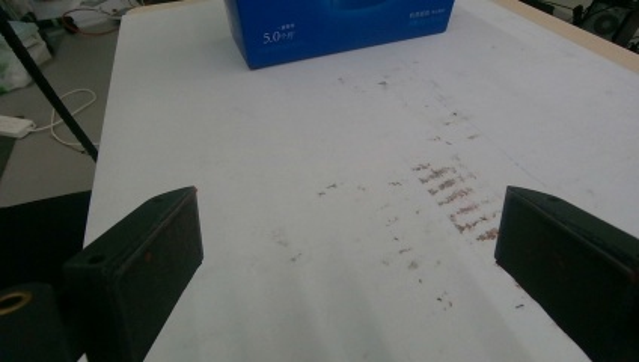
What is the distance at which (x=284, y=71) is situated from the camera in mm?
418

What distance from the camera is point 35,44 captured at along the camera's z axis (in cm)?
227.9

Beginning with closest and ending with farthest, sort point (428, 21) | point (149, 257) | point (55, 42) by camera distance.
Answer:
1. point (149, 257)
2. point (428, 21)
3. point (55, 42)

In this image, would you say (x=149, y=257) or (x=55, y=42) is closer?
(x=149, y=257)

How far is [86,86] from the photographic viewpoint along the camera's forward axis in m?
2.07

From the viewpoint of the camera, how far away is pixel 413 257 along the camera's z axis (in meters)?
0.23

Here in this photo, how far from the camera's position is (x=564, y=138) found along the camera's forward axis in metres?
0.30

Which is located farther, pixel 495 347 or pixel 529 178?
pixel 529 178

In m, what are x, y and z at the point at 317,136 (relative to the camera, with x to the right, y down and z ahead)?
(-0.002, -0.044, 0.327)

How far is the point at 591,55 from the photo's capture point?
0.40 m

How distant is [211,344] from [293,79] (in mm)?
306

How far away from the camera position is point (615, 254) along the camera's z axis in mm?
61

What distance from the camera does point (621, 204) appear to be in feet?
0.83

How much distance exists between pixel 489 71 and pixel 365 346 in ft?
1.14

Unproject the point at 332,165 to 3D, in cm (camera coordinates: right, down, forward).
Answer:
(1.2, -1.4, 29.9)

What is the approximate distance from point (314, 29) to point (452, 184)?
10.25 inches

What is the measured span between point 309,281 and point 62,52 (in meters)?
3.16
